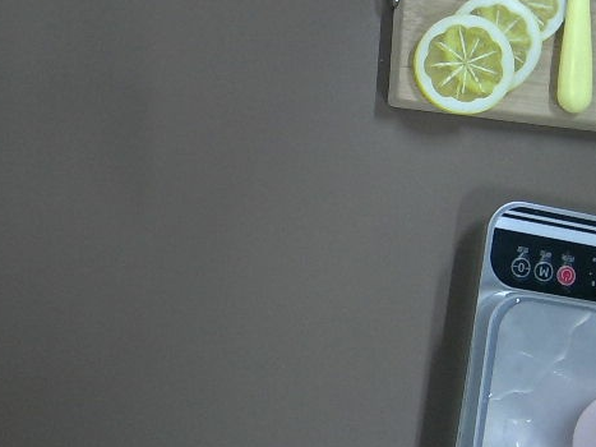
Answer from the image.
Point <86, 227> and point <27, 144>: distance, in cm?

5.7 centimeters.

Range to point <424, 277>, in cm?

36.6 centimeters.

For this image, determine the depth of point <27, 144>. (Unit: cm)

33.1 centimeters.

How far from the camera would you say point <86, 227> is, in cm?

33.4 centimeters.

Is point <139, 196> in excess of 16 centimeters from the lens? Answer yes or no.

Yes.

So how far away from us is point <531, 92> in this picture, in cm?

36.7 centimeters.

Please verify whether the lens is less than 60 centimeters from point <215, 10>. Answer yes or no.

Yes.

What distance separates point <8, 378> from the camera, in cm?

32.1 centimeters.

